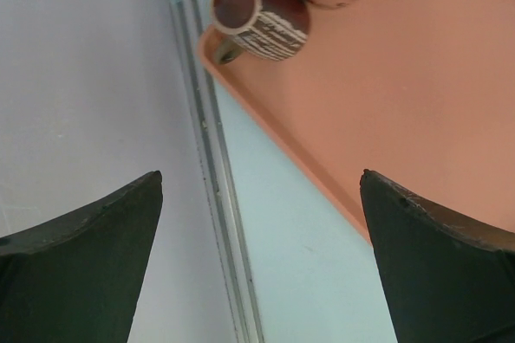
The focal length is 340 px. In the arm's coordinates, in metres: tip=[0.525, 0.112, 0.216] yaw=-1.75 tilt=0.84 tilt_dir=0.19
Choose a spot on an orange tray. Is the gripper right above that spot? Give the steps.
Orange tray: at (419, 100)
Where the gripper would land: (337, 135)
Offset right in the image ≈ 0.069 m
Offset up in the image ≈ 0.033 m
Image right, in the arm's axes = (cos(yaw), sin(yaw)) = (cos(-1.75), sin(-1.75)) = (-0.178, -0.984)
Image up, in the arm's axes = (-sin(yaw), cos(yaw)) = (0.984, -0.178)
Move = offset right * image right + offset up * image up = 0.069 * (-0.178, -0.984) + 0.033 * (0.984, -0.178) = (0.020, -0.074) m
Goal = tip + move = (0.525, 0.112) + (0.020, -0.074) = (0.545, 0.038) m
Length of the move = sqrt(0.020^2 + (-0.074)^2) = 0.077 m
Lined up (within 0.02 m)? 0.077 >= 0.02, so no
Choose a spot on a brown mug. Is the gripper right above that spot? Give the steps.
Brown mug: at (259, 18)
Where the gripper would land: (337, 135)
Offset right in the image ≈ -0.039 m
Offset up in the image ≈ 0.093 m
Image right, in the arm's axes = (cos(yaw), sin(yaw)) = (cos(-1.75), sin(-1.75)) = (-0.178, -0.984)
Image up, in the arm's axes = (-sin(yaw), cos(yaw)) = (0.984, -0.178)
Move = offset right * image right + offset up * image up = -0.039 * (-0.178, -0.984) + 0.093 * (0.984, -0.178) = (0.098, 0.022) m
Goal = tip + move = (0.525, 0.112) + (0.098, 0.022) = (0.623, 0.134) m
Length of the move = sqrt(0.098^2 + 0.022^2) = 0.100 m
Lined up (within 0.02 m)? 0.100 >= 0.02, so no
